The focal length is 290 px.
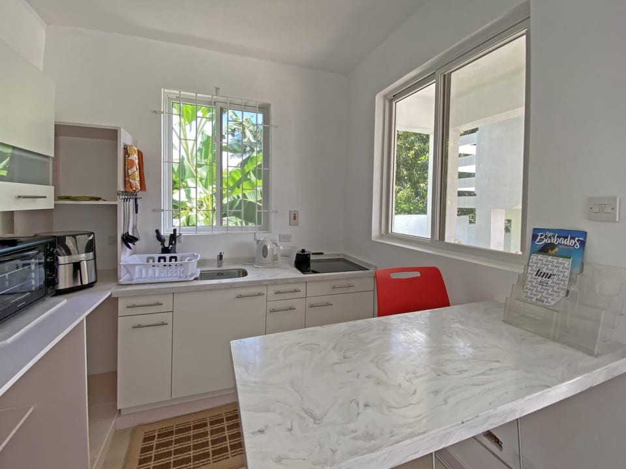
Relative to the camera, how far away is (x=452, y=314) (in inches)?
49.1

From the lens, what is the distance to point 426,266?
175 cm

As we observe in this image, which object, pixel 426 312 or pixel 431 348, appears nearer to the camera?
pixel 431 348

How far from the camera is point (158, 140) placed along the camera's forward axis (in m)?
2.25

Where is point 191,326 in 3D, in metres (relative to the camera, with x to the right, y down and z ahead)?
(-0.76, 0.57, 1.82)

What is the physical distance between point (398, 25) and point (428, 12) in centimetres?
29

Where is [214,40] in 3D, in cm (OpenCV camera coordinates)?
(-75, -149, 223)

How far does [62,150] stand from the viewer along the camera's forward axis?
6.52 feet

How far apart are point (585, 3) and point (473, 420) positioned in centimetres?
149

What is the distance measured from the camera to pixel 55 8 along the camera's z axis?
1.87m

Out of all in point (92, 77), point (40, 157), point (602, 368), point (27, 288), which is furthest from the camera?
point (92, 77)

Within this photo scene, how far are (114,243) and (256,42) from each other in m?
1.86

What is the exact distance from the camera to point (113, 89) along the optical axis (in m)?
2.14

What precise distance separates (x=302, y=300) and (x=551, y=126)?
1.66 m

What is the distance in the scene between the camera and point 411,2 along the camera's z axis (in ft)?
6.00

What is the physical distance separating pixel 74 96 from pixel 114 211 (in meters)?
0.85

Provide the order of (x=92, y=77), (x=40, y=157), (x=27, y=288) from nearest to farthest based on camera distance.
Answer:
1. (x=27, y=288)
2. (x=40, y=157)
3. (x=92, y=77)

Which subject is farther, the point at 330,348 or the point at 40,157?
the point at 40,157

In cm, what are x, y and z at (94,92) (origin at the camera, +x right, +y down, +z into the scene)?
(-158, -102, 210)

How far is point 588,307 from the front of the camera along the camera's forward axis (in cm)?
98

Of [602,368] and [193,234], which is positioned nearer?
[602,368]

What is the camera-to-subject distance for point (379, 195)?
8.13ft

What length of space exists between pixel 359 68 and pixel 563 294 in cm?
238
